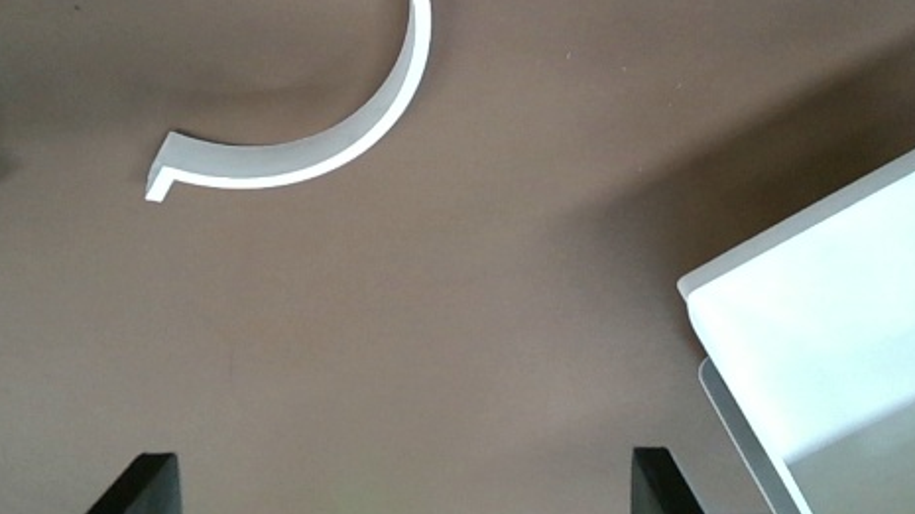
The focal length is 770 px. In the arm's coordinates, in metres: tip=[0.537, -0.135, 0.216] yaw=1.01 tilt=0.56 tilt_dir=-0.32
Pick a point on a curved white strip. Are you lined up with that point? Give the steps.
Curved white strip: at (191, 160)
Where the gripper would land: (358, 27)
Offset right in the image ≈ -0.082 m
Offset up in the image ≈ -0.053 m
Image right, in the arm's axes = (cos(yaw), sin(yaw)) = (cos(1.01), sin(1.01)) = (0.532, 0.847)
Image up, in the arm's axes = (-sin(yaw), cos(yaw)) = (-0.847, 0.532)
Move = offset right × image right + offset up × image up = -0.082 × (0.532, 0.847) + (-0.053) × (-0.847, 0.532) = (0.001, -0.098) m
Goal = tip + move = (0.537, -0.135) + (0.001, -0.098) = (0.538, -0.233) m
Length of the move = √(0.001² + (-0.098)²) = 0.098 m
Lined up (within 0.02 m)? 0.098 ≥ 0.02, so no
